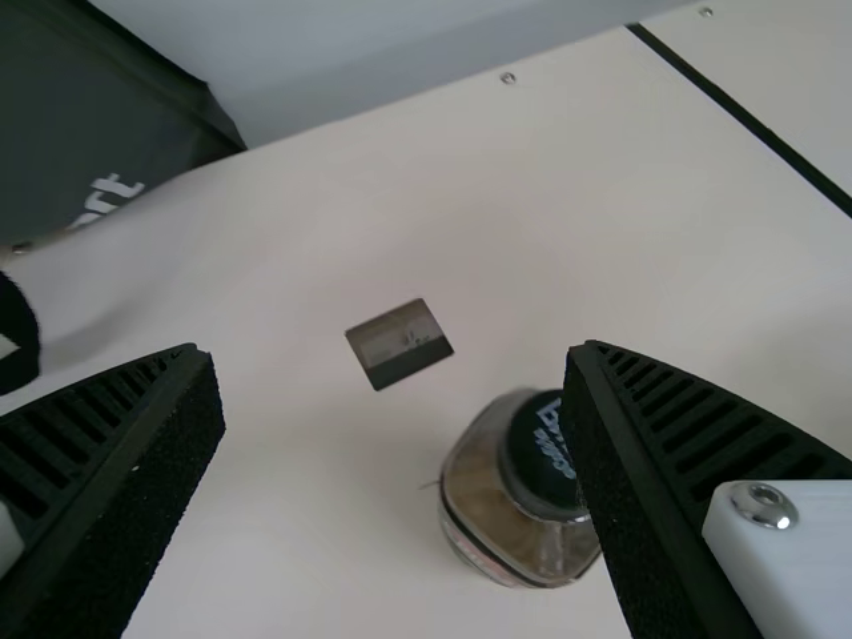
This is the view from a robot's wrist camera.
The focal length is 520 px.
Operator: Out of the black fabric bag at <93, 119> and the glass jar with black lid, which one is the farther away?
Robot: the black fabric bag
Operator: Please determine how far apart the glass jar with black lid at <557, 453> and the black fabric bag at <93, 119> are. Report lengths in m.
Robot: approximately 0.330 m
